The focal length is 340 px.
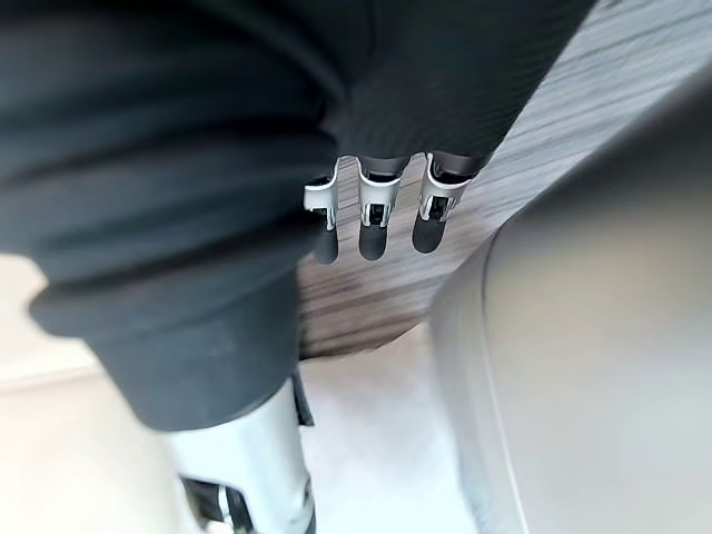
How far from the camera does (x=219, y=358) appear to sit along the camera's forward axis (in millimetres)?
63

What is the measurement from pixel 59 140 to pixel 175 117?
14mm

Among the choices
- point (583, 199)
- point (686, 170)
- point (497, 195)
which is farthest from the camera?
point (497, 195)

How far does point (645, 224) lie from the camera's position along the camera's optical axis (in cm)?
11.5

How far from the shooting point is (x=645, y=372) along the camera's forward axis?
114mm

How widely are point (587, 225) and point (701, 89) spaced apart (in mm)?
52

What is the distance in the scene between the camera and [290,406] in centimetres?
7.6

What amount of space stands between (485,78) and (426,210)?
0.09 meters

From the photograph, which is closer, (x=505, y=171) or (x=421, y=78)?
(x=421, y=78)

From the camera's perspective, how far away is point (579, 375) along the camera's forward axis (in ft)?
0.41

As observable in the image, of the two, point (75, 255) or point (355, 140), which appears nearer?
point (75, 255)

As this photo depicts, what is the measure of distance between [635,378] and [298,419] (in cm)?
11.3

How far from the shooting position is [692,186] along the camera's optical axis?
102 mm

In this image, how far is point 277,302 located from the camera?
0.07 m

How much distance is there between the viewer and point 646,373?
0.11 metres

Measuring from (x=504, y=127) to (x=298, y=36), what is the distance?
6.7 centimetres

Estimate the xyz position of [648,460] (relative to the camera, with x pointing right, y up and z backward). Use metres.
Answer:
(0.093, -0.055, -0.103)

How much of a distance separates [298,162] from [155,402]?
52mm

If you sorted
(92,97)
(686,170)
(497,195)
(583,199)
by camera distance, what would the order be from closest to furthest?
1. (92,97)
2. (686,170)
3. (583,199)
4. (497,195)

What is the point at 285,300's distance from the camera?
0.231 ft

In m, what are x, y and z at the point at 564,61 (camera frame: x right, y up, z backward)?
(0.314, 0.319, -0.486)

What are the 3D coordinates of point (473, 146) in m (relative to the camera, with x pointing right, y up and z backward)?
(0.036, 0.039, -0.098)
